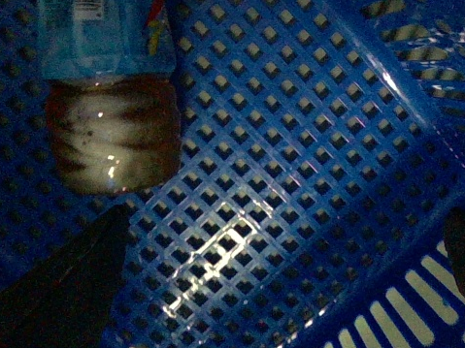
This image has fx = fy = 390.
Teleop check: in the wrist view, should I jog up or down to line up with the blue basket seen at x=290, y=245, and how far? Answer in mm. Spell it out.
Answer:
One hundred eighteen millimetres down.
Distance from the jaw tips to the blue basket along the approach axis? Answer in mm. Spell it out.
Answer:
One hundred five millimetres.
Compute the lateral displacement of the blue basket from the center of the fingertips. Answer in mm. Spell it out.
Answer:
Eighteen millimetres to the right.
